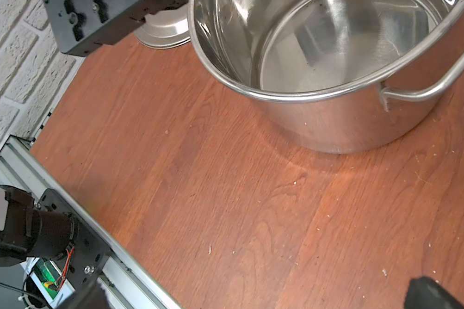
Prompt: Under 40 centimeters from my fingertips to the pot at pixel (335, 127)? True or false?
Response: true

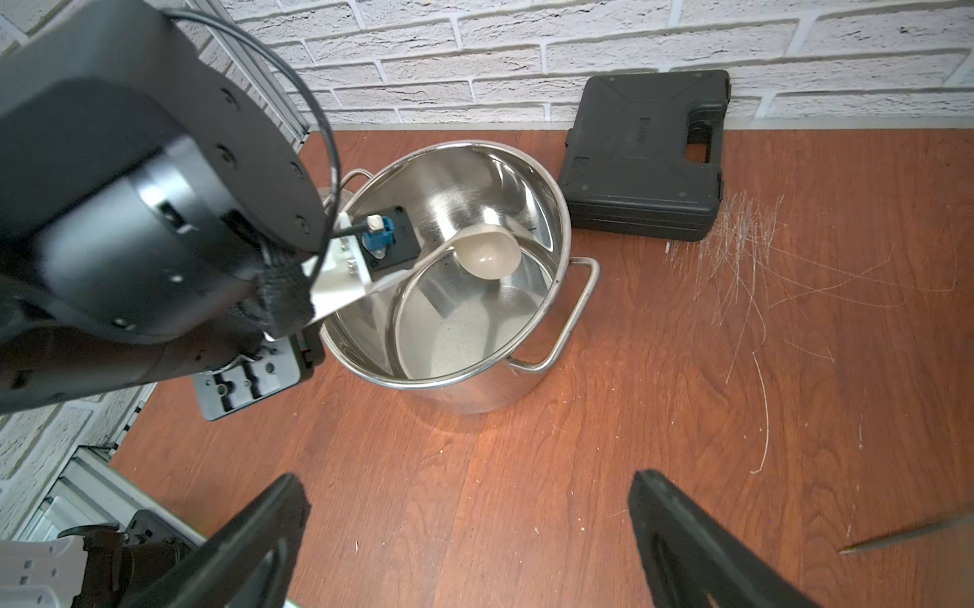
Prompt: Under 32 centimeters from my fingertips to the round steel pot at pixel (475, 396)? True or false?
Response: true

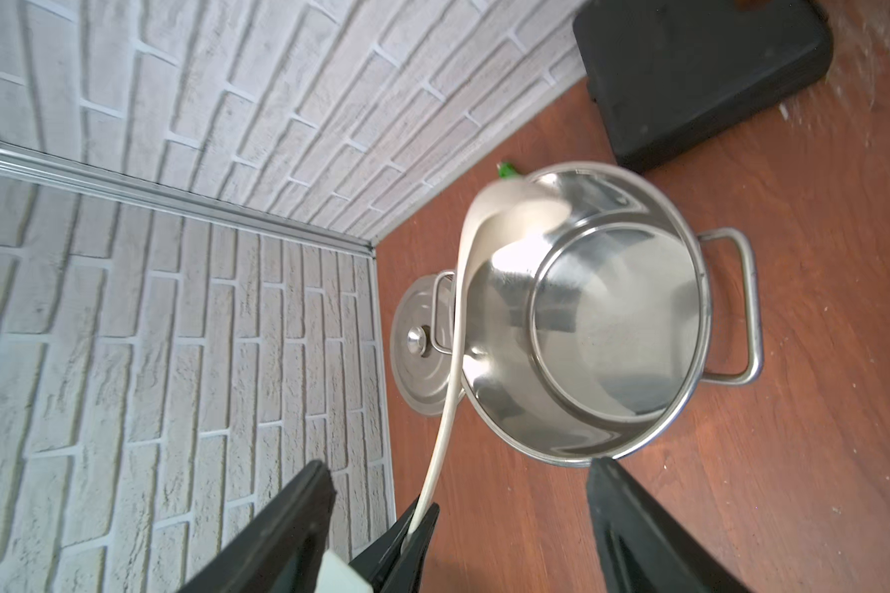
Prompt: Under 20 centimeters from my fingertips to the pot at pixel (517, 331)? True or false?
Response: false

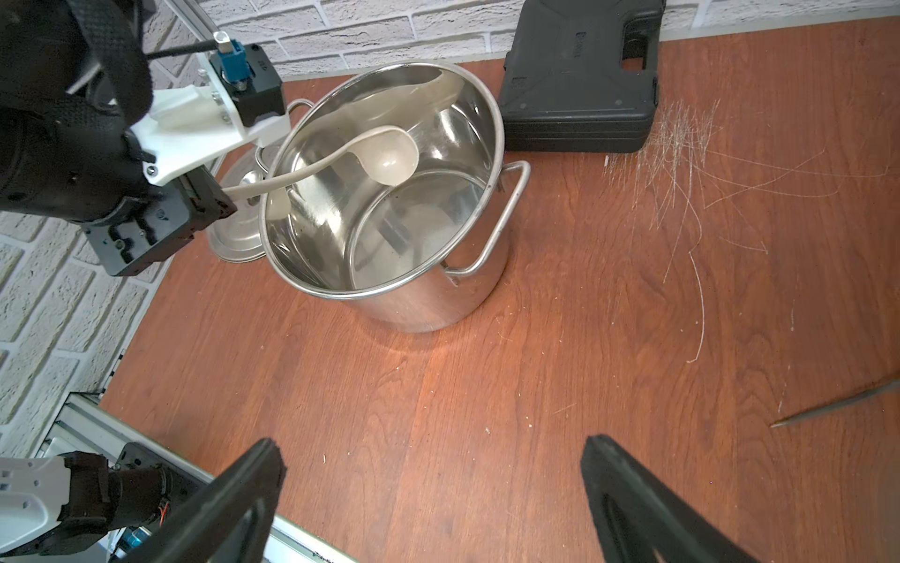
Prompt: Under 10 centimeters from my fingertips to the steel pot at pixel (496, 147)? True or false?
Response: false

